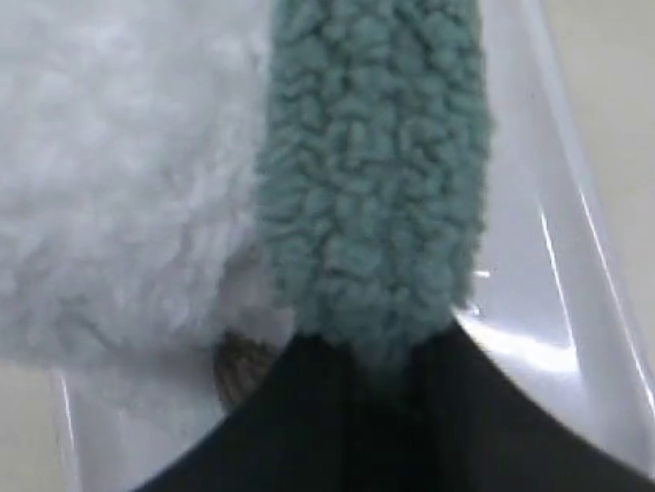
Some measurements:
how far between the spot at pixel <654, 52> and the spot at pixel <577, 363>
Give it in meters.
0.12 meters

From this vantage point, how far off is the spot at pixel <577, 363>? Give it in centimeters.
27 centimeters

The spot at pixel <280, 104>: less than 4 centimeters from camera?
no

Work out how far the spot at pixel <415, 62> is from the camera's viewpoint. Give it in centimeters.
10 centimeters

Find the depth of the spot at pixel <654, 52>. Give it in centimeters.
28 centimeters

